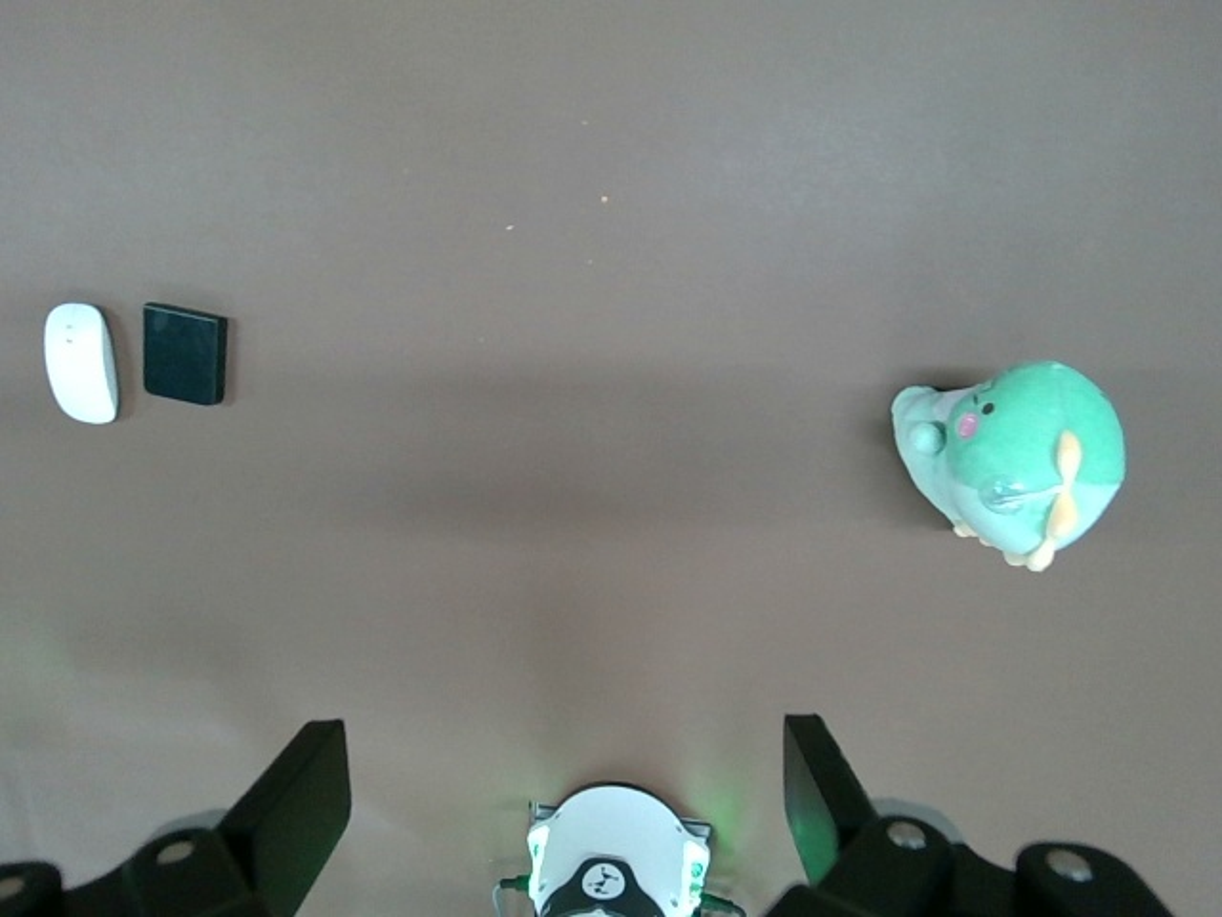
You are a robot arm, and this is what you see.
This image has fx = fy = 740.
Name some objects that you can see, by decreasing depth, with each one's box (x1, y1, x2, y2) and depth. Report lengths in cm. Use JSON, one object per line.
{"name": "white computer mouse", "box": [44, 304, 118, 424], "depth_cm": 67.8}
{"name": "black square box", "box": [143, 304, 227, 405], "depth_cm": 67.1}
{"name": "green plush toy", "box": [892, 361, 1125, 571], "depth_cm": 44.3}

